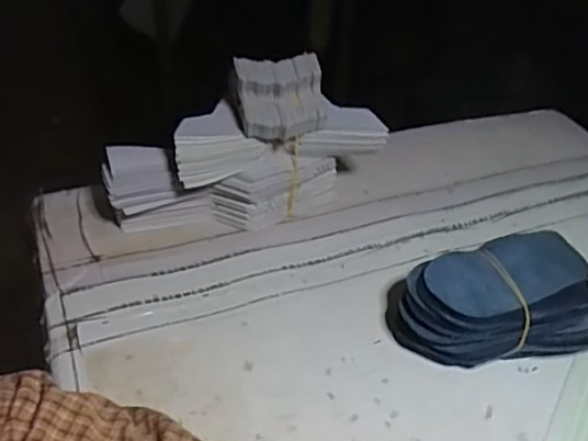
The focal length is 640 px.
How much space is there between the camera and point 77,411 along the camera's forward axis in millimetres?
346

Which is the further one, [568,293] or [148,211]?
[148,211]

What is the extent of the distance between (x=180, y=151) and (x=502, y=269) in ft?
0.855

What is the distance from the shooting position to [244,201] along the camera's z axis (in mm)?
543

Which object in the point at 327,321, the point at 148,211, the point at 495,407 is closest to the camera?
the point at 495,407

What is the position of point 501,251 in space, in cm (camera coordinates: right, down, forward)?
(16.0, 2.4, 48.5)

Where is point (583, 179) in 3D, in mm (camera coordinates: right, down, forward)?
(303, -43, 660)

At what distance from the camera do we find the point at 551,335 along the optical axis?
44.8 centimetres

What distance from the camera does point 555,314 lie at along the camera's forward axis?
441 millimetres

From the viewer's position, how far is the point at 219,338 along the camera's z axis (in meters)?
0.472

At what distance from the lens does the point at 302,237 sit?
0.569m

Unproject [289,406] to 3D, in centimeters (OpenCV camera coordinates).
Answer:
(-0.3, 12.7, 42.9)

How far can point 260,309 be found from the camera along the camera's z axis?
1.623 feet

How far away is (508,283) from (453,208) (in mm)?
168

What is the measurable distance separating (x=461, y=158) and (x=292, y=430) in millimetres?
382

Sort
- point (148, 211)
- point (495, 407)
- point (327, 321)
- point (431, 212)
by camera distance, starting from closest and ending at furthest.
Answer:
point (495, 407)
point (327, 321)
point (148, 211)
point (431, 212)

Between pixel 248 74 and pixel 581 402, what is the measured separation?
1.127 ft

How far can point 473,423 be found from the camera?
0.421 meters

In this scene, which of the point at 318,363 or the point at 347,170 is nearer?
the point at 318,363

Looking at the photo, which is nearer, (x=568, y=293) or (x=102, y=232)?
(x=568, y=293)

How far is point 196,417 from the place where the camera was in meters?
0.417

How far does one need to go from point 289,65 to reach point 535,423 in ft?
1.049

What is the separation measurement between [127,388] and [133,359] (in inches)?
1.05
